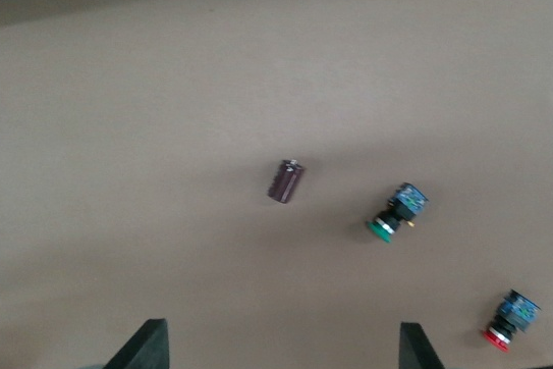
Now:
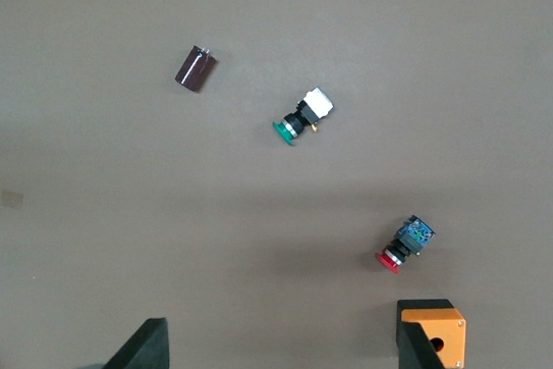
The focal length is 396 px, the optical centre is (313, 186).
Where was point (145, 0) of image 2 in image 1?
[226, 120]
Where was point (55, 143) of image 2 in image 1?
[152, 267]
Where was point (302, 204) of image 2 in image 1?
[402, 293]
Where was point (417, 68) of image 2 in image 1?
[501, 149]
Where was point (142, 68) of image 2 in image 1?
[230, 185]
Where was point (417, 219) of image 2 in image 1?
[519, 296]
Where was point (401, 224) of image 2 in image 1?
[502, 300]
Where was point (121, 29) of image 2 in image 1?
[206, 150]
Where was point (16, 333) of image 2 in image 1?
out of view
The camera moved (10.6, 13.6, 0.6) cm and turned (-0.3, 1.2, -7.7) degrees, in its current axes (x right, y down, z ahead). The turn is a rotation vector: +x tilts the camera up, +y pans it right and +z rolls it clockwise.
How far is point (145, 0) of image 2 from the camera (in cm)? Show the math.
In image 1: (226, 120)
Lens distortion: small
Without the rotation = (226, 120) rotated by (0.3, -1.2, 7.7) degrees = (227, 106)
Disparity in y = 106 - 0 = 106 px
Pixels from centre = 106 - 186 = -80 px
Depth = (focal length * move down - pixels from centre * move ahead) / disparity = (396 * 13.6 - (-80) * 0.6) / 106 = (5385.6 - (-48)) / 106 = 5433.6 / 106 = 51.3 cm
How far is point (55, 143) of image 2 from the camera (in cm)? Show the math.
In image 1: (152, 267)
Lens distortion: small
Without the rotation = (152, 267) rotated by (0.3, -1.2, 7.7) degrees = (133, 243)
Disparity in y = 243 - 143 = 100 px
Pixels from centre = 243 - 186 = 57 px
Depth = (focal length * move down - pixels from centre * move ahead) / disparity = (396 * 13.6 - 57 * 0.6) / 100 = (5385.6 - 34.2) / 100 = 5351.4 / 100 = 53.5 cm
